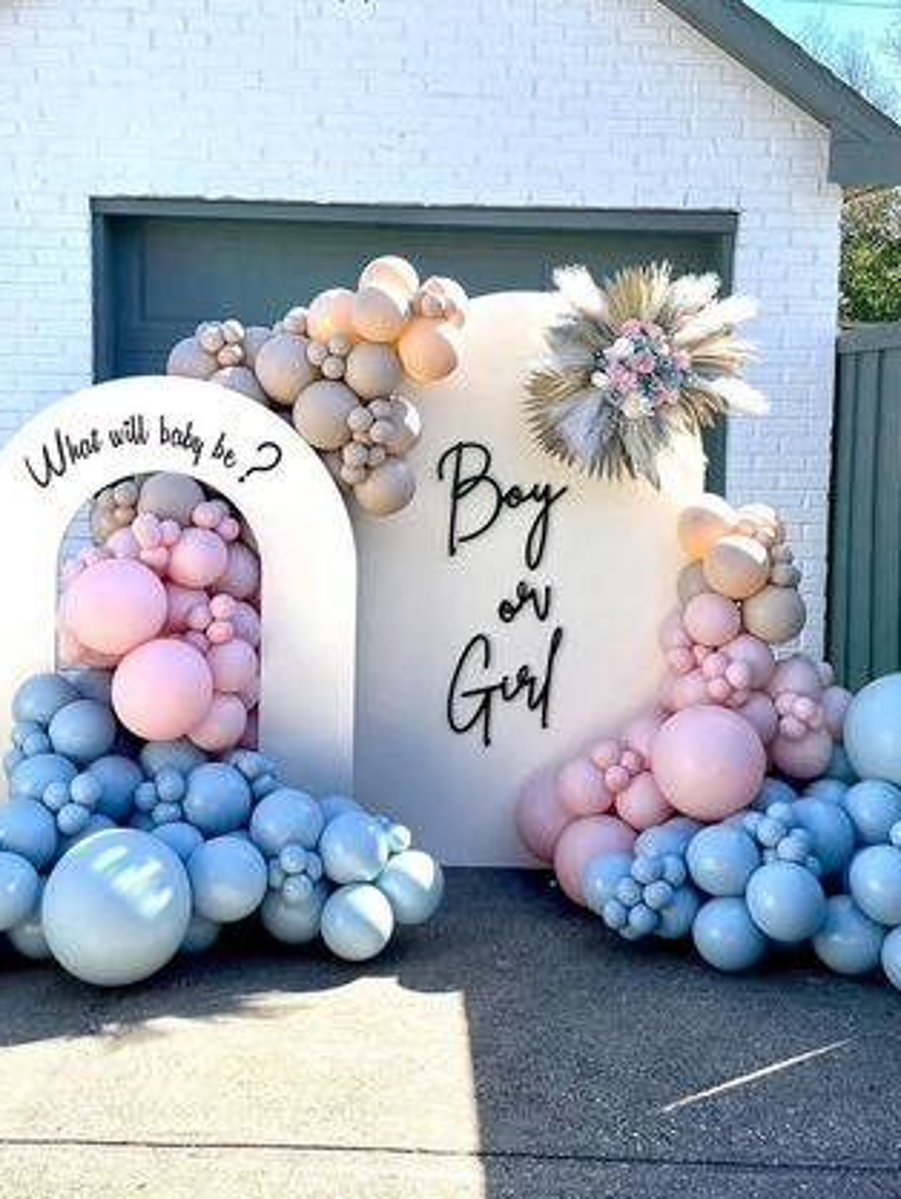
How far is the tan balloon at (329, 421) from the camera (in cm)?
467.2
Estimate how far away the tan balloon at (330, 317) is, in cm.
473.8
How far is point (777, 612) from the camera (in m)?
4.719
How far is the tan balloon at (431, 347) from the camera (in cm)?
474.2
